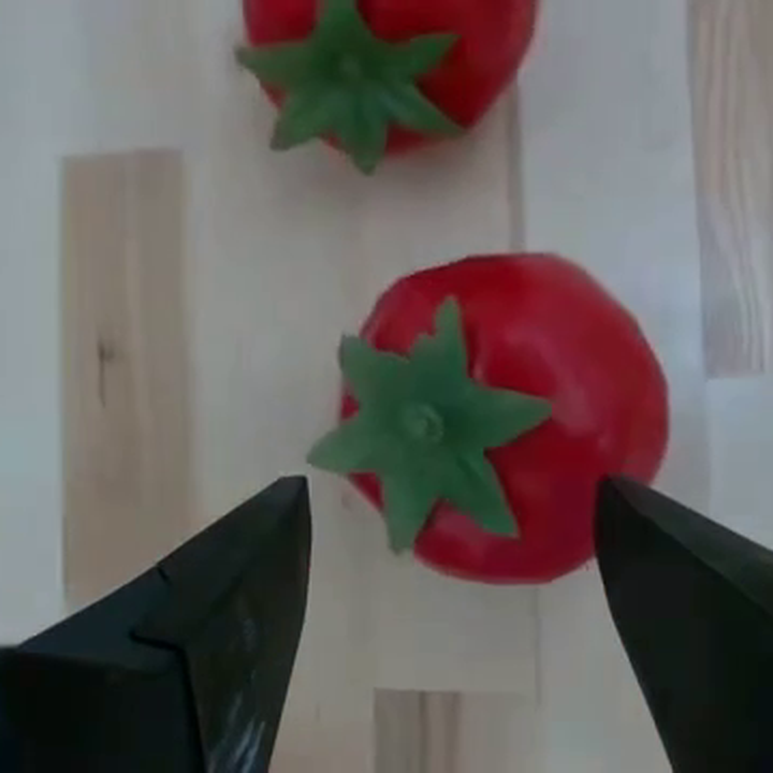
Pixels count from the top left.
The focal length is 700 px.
Q: Does moving the glossy red fruit seen at column 559, row 353 a short way to the right in the image take it farther from the green calyx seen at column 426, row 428? Return JSON.
A: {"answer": "yes"}
Q: Tap the green calyx on its right side, camera view. Does the green calyx end up closer or farther, relative to the glossy red fruit seen at column 559, row 353? Return JSON.
A: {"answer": "farther"}
